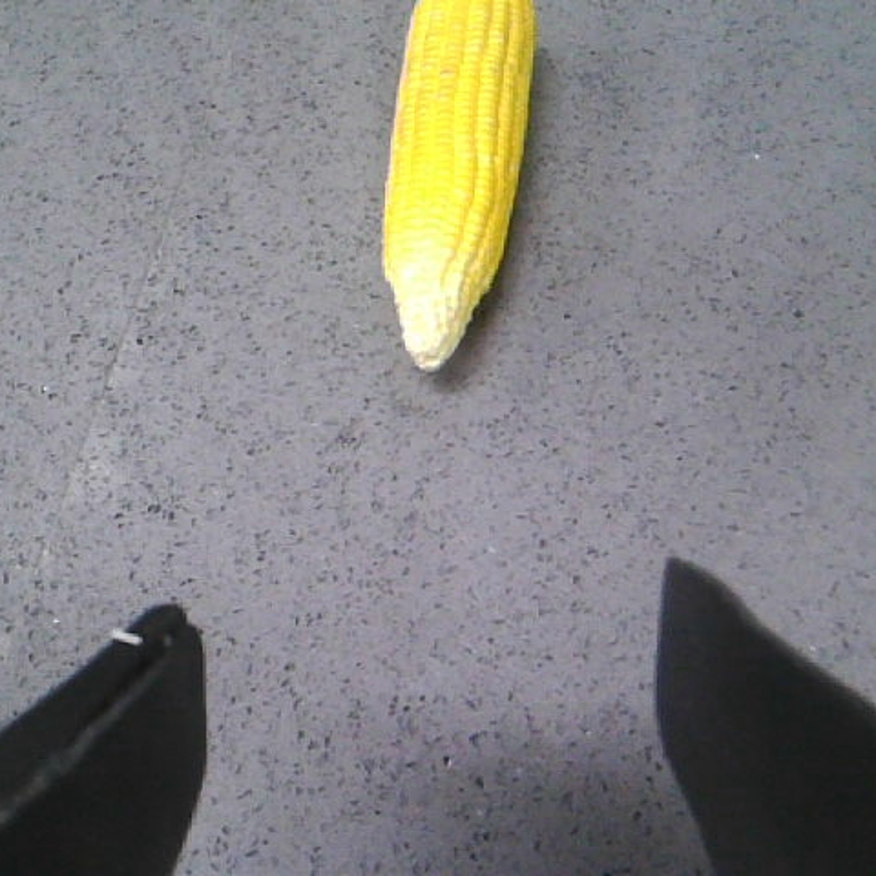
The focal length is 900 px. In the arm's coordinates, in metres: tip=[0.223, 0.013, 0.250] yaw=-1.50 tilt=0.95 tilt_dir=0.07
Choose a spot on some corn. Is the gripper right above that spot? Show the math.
Corn: at (458, 126)
Where the gripper would land: (443, 845)
Error right in the image ≈ 0.010 m
Error up in the image ≈ 0.217 m
Image right, in the arm's axes = (cos(yaw), sin(yaw)) = (cos(-1.50), sin(-1.50)) = (0.071, -0.997)
Image up, in the arm's axes = (-sin(yaw), cos(yaw)) = (0.997, 0.071)
Move = error right * image right + error up * image up = 0.010 * (0.071, -0.997) + 0.217 * (0.997, 0.071) = (0.217, 0.005) m
Target = tip + move = (0.223, 0.013) + (0.217, 0.005) = (0.440, 0.018) m
Length of the move = sqrt(0.217^2 + 0.005^2) = 0.217 m
Lined up (within 0.02 m)? 0.217 >= 0.02, so no
